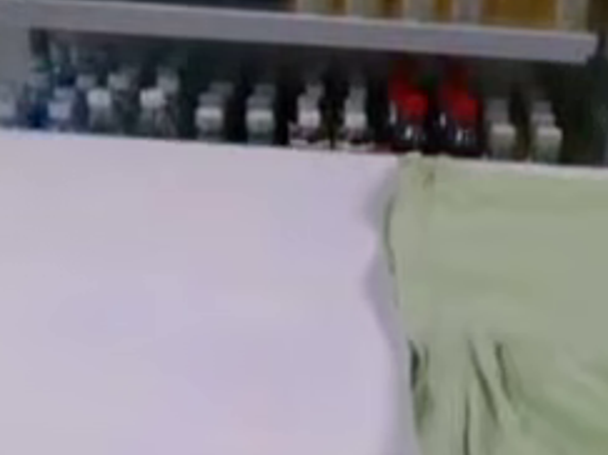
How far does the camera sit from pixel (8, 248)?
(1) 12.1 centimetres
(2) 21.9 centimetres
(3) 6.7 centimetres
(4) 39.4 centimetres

(4) 39.4 centimetres

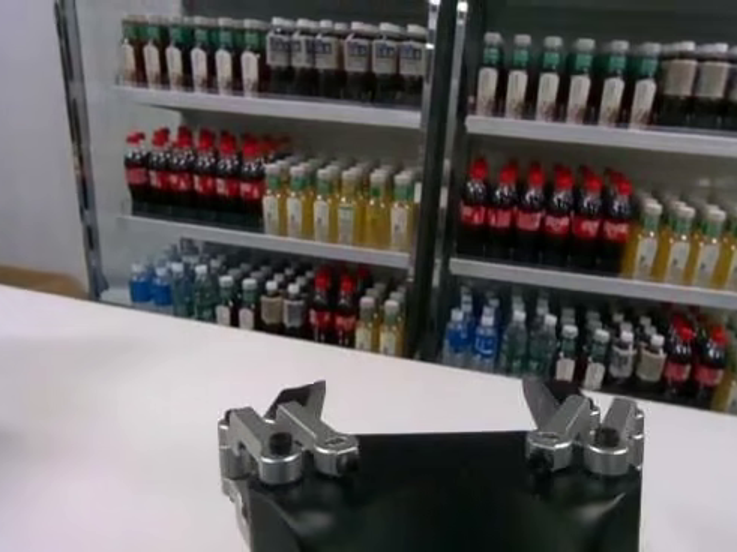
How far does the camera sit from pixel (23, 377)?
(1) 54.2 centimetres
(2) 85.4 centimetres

(1) 54.2 centimetres

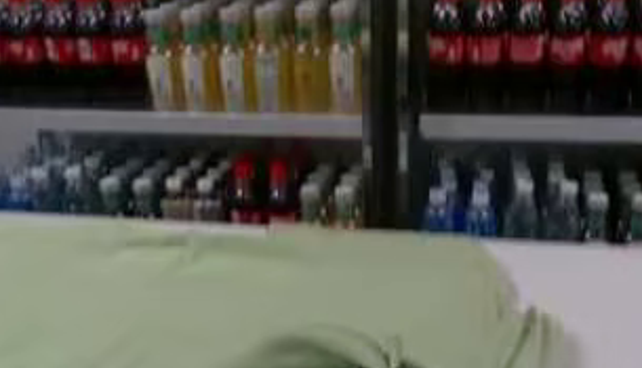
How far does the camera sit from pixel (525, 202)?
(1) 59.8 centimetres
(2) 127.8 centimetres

(2) 127.8 centimetres

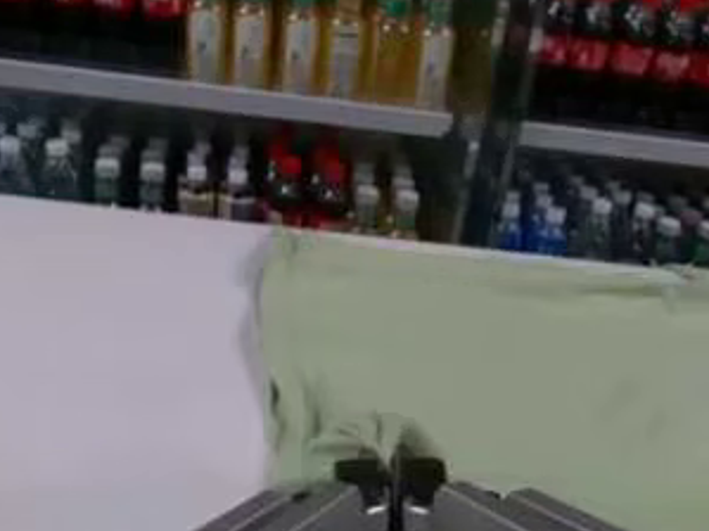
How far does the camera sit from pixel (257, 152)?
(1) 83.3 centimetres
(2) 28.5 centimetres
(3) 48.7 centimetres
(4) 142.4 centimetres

(4) 142.4 centimetres

